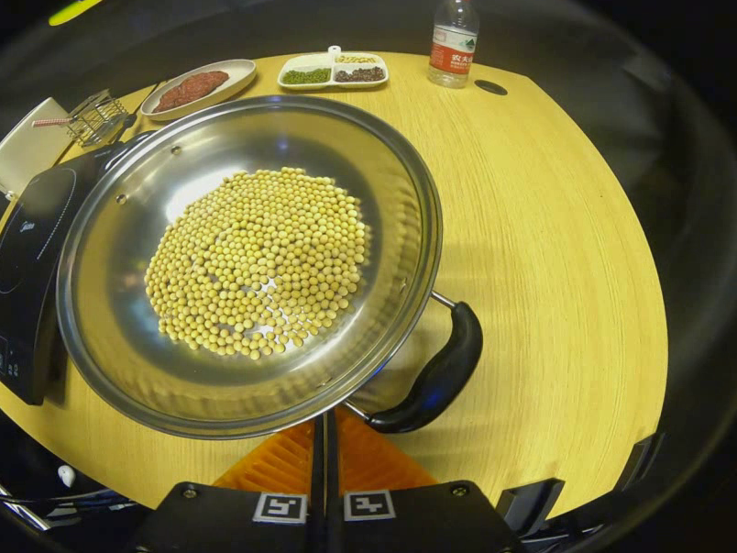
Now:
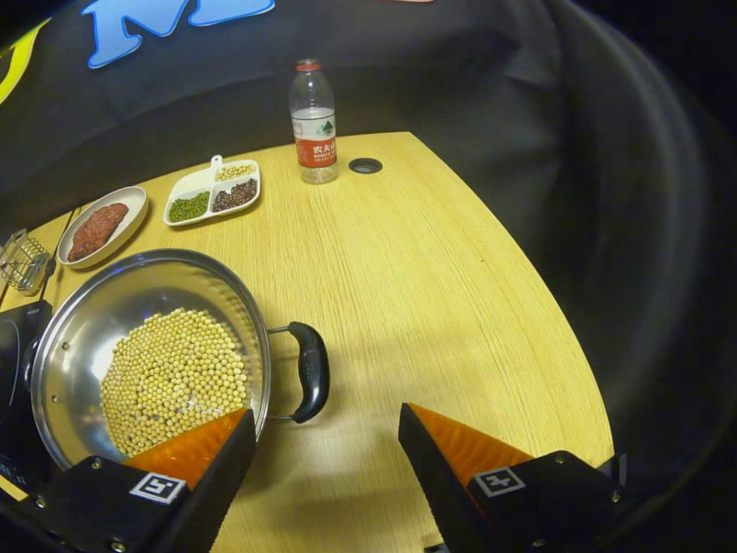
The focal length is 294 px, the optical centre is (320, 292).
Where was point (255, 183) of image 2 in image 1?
[381, 70]
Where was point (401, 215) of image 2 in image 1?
[531, 133]
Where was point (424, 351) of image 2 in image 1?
[554, 252]
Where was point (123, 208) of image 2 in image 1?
[224, 75]
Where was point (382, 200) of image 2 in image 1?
[511, 117]
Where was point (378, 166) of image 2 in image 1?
[504, 92]
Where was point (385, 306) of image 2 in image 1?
[521, 200]
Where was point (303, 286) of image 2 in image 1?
[440, 161]
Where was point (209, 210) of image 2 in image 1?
[332, 80]
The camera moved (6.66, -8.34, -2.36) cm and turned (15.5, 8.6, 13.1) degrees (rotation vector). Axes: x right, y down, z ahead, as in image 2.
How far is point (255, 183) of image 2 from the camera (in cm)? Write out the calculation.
Match in image 1: (381, 70)
Lens distortion: too large to triangulate
Estimated depth ≈ 42.6 cm
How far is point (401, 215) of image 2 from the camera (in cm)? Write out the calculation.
Match in image 1: (531, 133)
Lens distortion: too large to triangulate
Estimated depth ≈ 36.2 cm
